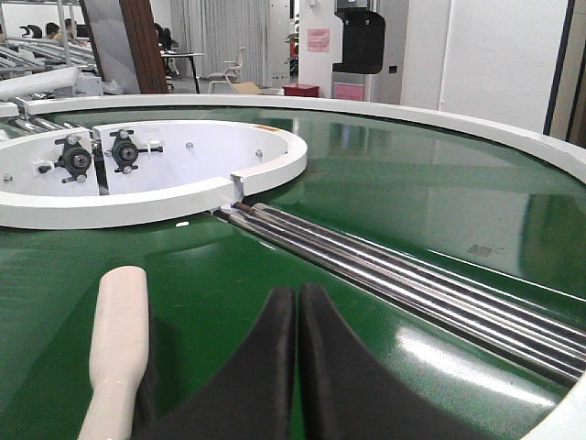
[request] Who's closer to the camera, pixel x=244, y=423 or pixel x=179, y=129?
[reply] pixel x=244, y=423
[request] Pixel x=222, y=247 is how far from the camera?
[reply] around 56.9 cm
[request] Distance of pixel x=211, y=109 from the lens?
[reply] around 161.2 cm
